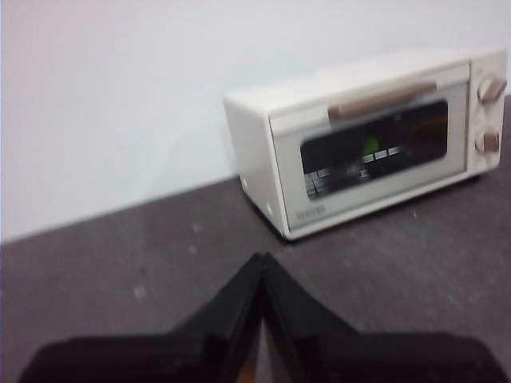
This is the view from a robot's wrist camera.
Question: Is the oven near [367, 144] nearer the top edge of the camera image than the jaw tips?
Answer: Yes.

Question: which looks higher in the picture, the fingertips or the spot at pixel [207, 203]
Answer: In the picture, the spot at pixel [207, 203] appears higher than the fingertips.

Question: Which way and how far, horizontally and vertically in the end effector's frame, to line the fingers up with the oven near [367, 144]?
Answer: The gripper should go 13.9 cm right and 3.7 cm down.

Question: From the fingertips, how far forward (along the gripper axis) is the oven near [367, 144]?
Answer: Close to 36.7 cm.

